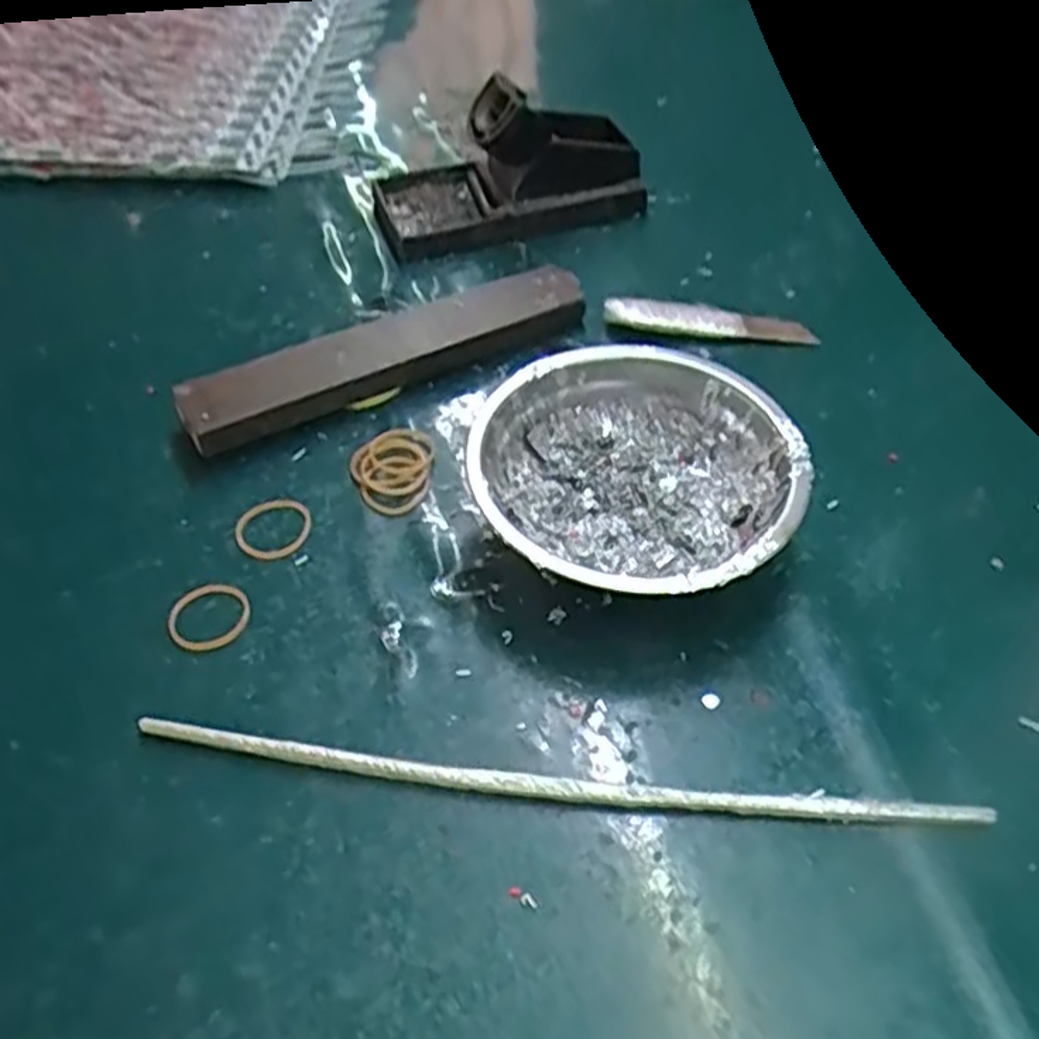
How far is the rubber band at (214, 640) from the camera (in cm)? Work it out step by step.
Edge pixels: (167, 618), (250, 618)
Physical size ≈ 3.1 cm
Size in pixels = 250 − 167 = 83 px
Focal length ≈ 900 px
Depth = focal length × physical size ÷ size in pixels = 900 × 3.1 ÷ 83 = 33.6 cm
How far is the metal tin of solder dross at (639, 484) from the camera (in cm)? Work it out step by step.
Edge pixels: (465, 470), (813, 470)
Physical size ≈ 13.7 cm
Size in pixels = 813 − 465 = 348 px
Depth = focal length × physical size ÷ size in pixels = 900 × 13.7 ÷ 348 = 35.4 cm
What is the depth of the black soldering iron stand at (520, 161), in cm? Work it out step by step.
Edge pixels: (373, 206), (638, 151)
Physical size ≈ 14.7 cm
Size in pixels = √((638 − 373)² + (206 − 151)²) = 271 px
Depth = focal length × physical size ÷ size in pixels = 900 × 14.7 ÷ 271 = 48.8 cm
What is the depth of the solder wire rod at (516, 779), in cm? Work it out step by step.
Edge pixels: (137, 728), (996, 824)
Physical size ≈ 28.3 cm
Size in pixels = √((996 − 137)² + (824 − 728)²) = 864 px
Depth = focal length × physical size ÷ size in pixels = 900 × 28.3 ÷ 864 = 29.5 cm
